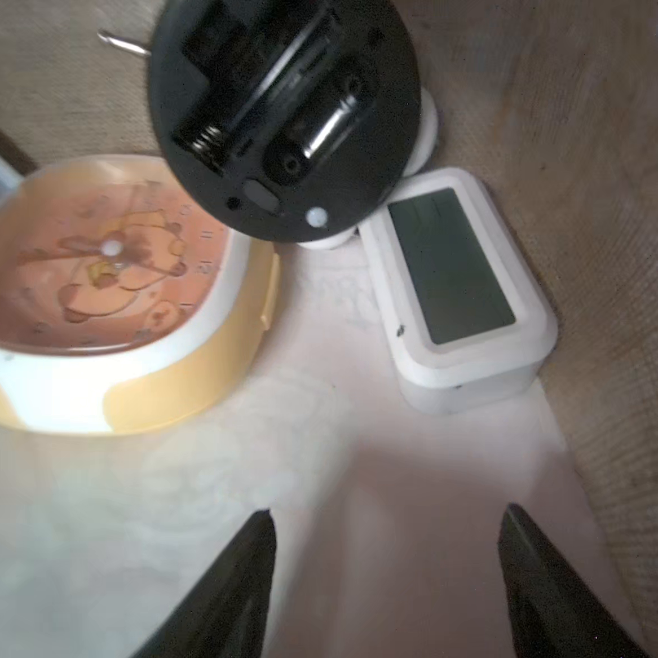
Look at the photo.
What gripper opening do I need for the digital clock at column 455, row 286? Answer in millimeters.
roughly 57 millimeters
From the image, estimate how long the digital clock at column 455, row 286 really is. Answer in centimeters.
About 8.9 centimeters.
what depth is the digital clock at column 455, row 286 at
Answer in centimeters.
About 13.7 centimeters from the camera.
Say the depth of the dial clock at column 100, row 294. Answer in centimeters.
About 13.5 centimeters from the camera.
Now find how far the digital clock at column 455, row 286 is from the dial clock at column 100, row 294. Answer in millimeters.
I get 127 millimeters.
